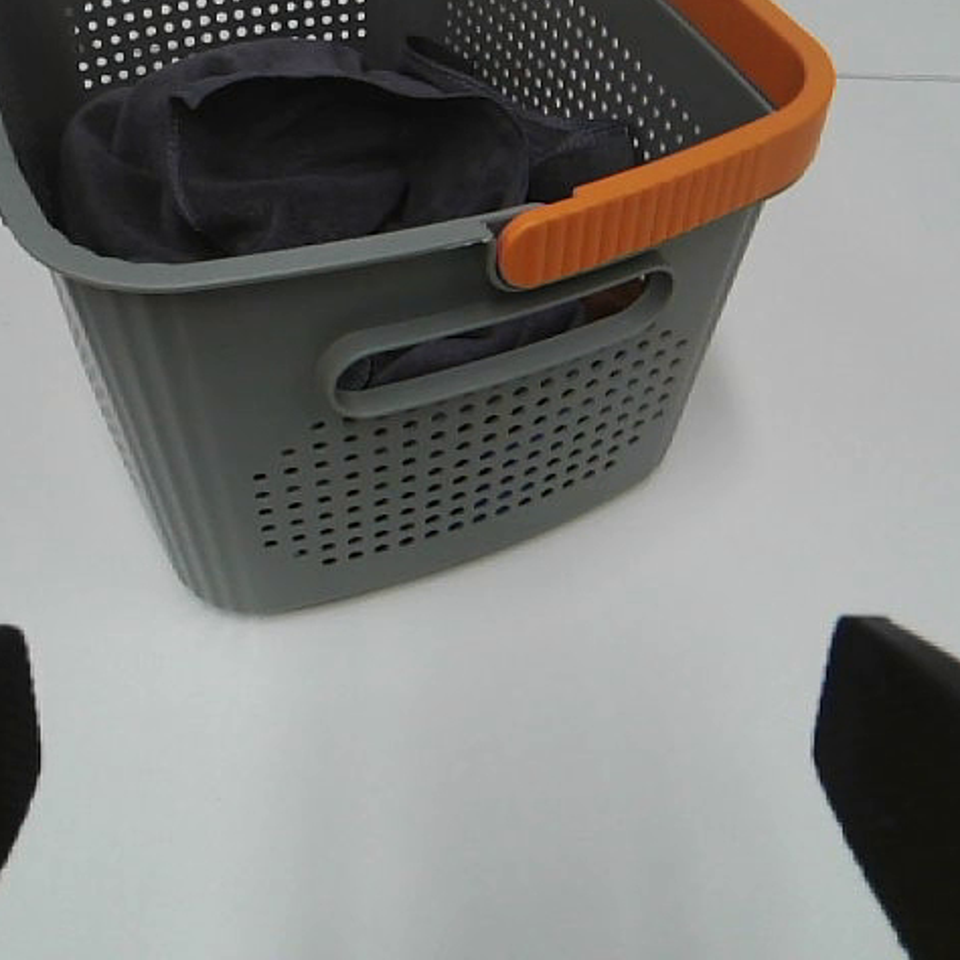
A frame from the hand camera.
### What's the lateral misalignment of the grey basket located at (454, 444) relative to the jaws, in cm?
Close to 1.3 centimetres to the right.

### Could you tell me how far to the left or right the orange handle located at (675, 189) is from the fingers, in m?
Close to 0.074 metres to the right.

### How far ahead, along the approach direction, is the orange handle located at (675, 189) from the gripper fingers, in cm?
That'd be 19.1 centimetres.

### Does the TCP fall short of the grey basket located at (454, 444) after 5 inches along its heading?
Yes.

